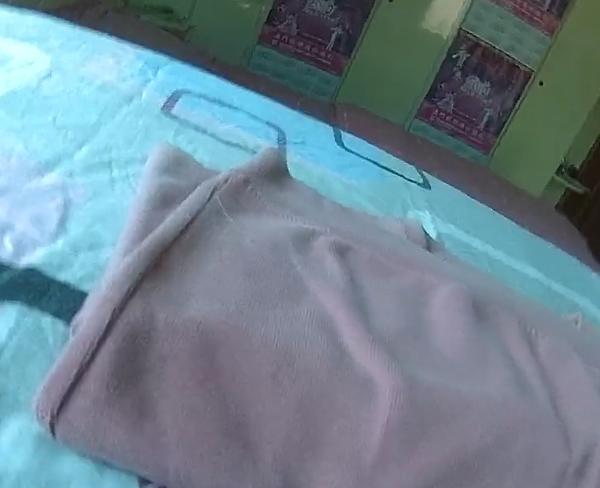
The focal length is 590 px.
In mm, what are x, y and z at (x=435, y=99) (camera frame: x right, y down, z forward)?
(625, -668, 2563)

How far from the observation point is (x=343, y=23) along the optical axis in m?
2.431

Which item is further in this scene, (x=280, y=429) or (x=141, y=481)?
(x=280, y=429)

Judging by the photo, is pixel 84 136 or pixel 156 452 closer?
pixel 156 452

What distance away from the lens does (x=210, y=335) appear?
231 mm

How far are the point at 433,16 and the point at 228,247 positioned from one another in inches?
95.32

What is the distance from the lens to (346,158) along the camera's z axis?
0.554 meters

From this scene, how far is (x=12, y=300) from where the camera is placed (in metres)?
0.202

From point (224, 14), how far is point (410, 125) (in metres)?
0.949

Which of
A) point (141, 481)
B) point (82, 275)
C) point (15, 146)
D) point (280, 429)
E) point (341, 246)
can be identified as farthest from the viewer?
point (341, 246)

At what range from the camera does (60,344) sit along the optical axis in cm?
19.5

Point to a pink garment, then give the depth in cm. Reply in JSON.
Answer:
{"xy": [374, 359], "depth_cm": 26.6}

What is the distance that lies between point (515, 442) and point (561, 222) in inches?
77.11

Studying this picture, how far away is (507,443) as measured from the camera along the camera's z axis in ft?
0.843

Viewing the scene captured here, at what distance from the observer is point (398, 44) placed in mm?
2462

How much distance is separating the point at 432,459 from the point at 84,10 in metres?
1.871

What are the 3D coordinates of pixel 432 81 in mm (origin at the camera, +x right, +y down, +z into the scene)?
(607, -743, 2527)

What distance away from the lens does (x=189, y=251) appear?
0.276 m
